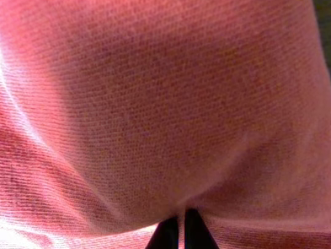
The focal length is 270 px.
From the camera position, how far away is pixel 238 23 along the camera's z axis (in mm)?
75

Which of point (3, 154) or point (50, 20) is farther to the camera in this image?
point (3, 154)

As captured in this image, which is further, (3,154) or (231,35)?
(3,154)

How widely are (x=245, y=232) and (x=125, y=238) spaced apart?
4.8cm

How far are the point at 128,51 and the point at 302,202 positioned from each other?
0.078 m

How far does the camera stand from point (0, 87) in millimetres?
107

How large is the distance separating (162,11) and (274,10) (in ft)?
0.103

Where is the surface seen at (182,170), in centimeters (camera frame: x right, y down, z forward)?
(0.6, 1.6, 9.2)

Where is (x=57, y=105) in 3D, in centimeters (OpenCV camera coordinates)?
(-3.6, -0.6, 9.2)

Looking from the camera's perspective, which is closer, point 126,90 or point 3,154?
point 126,90

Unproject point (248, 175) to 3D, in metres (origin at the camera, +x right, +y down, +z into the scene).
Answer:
(0.029, 0.017, 0.092)

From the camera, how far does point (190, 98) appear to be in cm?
8.4

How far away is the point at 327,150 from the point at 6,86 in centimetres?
11.5

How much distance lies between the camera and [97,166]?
95 mm

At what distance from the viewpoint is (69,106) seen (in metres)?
0.091

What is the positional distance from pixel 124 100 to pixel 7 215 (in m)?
0.067

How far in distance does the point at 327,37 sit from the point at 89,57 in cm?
7.2

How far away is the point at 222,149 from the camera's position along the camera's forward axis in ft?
0.290

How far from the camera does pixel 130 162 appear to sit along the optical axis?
3.66 inches

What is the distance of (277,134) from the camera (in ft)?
0.284

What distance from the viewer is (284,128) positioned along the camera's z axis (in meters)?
0.085
